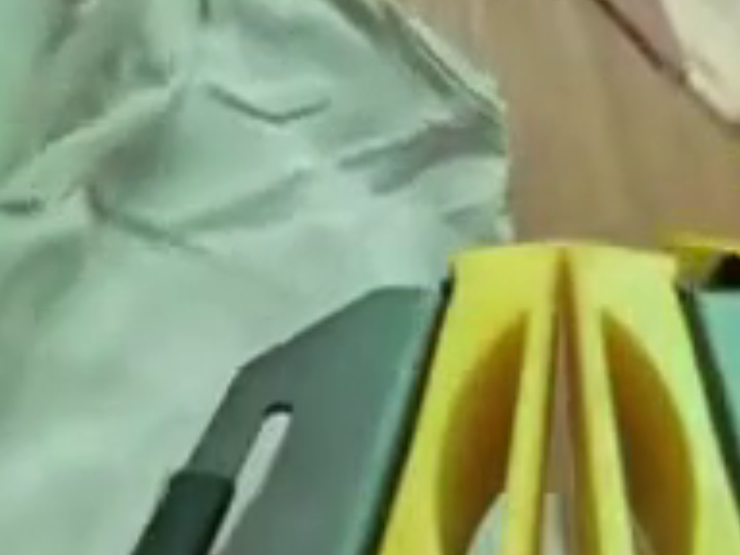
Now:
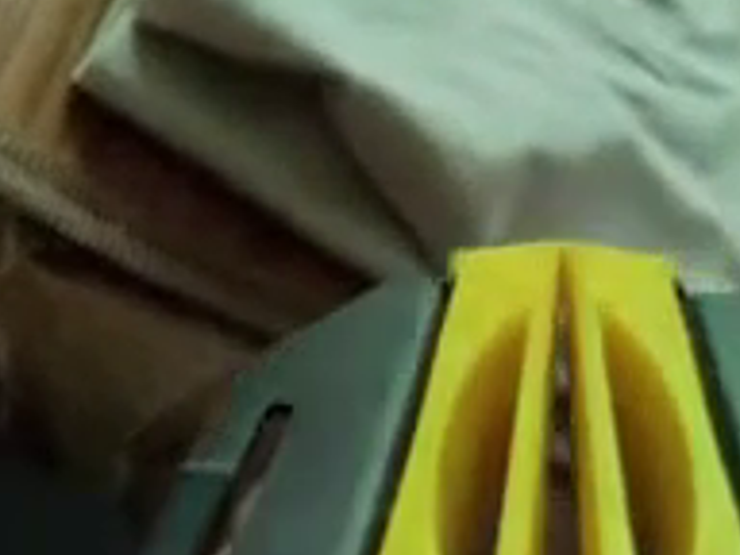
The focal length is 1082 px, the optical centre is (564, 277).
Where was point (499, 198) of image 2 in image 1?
hidden
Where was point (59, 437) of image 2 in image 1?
out of view
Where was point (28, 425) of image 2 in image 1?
out of view
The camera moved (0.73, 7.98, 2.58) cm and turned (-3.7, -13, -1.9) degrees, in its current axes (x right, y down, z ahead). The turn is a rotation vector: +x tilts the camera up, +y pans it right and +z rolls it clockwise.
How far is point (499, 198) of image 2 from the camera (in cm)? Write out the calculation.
In image 1: hidden, so can't triangulate
Depth by eye ≈ 31.3 cm
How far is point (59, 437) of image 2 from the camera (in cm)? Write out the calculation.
In image 1: out of view, so can't triangulate
Depth by eye ≈ 24.5 cm
